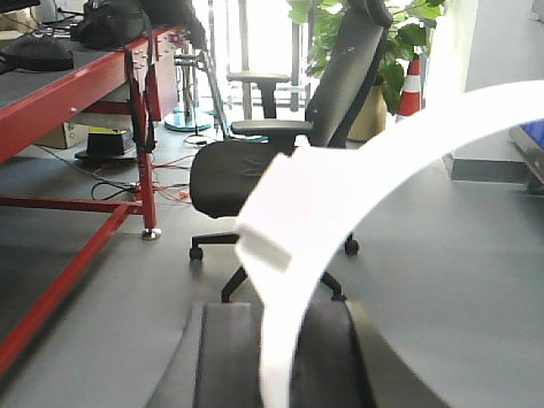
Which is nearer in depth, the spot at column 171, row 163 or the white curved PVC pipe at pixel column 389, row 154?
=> Of the white curved PVC pipe at pixel column 389, row 154 and the spot at column 171, row 163, the one nearer the lens is the white curved PVC pipe at pixel column 389, row 154.
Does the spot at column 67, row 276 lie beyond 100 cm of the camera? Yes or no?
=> Yes
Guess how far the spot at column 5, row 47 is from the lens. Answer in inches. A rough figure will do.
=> The z-distance from the camera to the spot at column 5, row 47 is 67 in.
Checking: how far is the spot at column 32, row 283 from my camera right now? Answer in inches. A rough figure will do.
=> In camera coordinates, the spot at column 32, row 283 has a depth of 80 in.
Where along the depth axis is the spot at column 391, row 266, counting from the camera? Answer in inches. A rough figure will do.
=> The camera is separated from the spot at column 391, row 266 by 81 in.
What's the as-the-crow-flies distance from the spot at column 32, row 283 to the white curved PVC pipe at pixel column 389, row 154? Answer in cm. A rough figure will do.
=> A string stretched from the spot at column 32, row 283 to the white curved PVC pipe at pixel column 389, row 154 would measure 213 cm.
